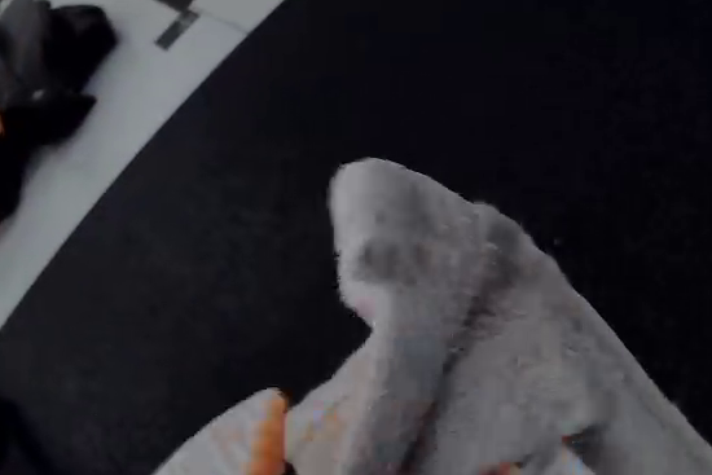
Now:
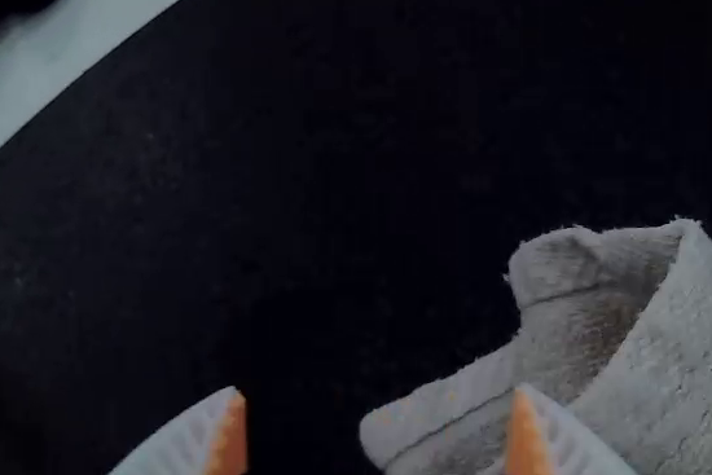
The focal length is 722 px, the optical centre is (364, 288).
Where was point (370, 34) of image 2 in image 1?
[325, 118]
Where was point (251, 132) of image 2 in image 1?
[235, 224]
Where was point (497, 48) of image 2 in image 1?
[426, 109]
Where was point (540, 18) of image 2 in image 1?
[462, 72]
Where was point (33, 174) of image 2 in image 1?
[71, 286]
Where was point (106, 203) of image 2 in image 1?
[129, 304]
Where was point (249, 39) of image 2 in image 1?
[231, 141]
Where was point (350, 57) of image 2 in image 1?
[309, 143]
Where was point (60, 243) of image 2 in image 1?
[96, 343]
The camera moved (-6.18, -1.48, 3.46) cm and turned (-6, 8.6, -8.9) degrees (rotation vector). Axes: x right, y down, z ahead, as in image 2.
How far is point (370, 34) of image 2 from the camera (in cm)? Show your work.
In image 1: (325, 118)
Lens distortion: too large to triangulate
Depth ~ 32.3 cm
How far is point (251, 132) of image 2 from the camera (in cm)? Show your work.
In image 1: (235, 224)
Lens distortion: small
With the camera's turn undone = (235, 224) rotated by (6, -8.6, 8.9) degrees = (135, 114)
Parallax in x = 135 - 251 = -116 px
Pixels from centre = 135 - 364 = -229 px
Depth = (focal length * move right - pixels from centre * move ahead) / parallax = (722 * (-6.18) - (-229) * 3.46) / (-116) = (-4461.96 - (-792.34)) / (-116) = -3669.62 / (-116) = 31.6 cm
